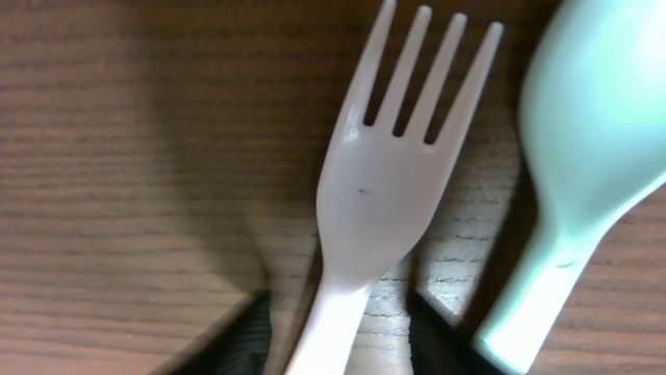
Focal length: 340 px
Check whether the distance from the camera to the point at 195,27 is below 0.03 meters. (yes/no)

No

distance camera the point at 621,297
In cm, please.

Around 9.3 centimeters

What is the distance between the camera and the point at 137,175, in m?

Around 0.081 meters

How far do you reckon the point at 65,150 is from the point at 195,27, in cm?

Around 4.5 centimeters

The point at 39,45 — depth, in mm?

Around 67 millimeters

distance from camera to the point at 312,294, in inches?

Around 3.8 inches

